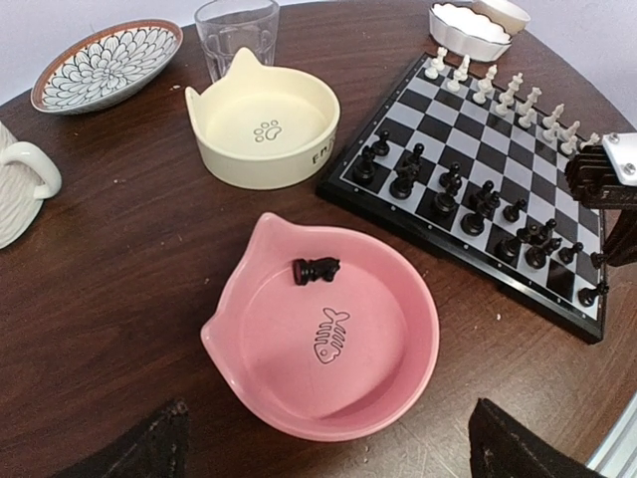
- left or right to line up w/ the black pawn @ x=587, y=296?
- right
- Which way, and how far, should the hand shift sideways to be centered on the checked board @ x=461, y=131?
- right 0.130 m
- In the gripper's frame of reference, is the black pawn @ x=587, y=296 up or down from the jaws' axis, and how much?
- down 0.042 m
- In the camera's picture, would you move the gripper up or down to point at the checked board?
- up
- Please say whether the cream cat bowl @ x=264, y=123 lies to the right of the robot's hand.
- no
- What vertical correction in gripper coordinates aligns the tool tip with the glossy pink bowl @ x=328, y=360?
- down 0.059 m
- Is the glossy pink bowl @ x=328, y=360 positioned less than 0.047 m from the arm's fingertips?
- no
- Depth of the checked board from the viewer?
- 0.306 m
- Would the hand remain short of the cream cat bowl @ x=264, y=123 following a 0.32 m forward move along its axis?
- no
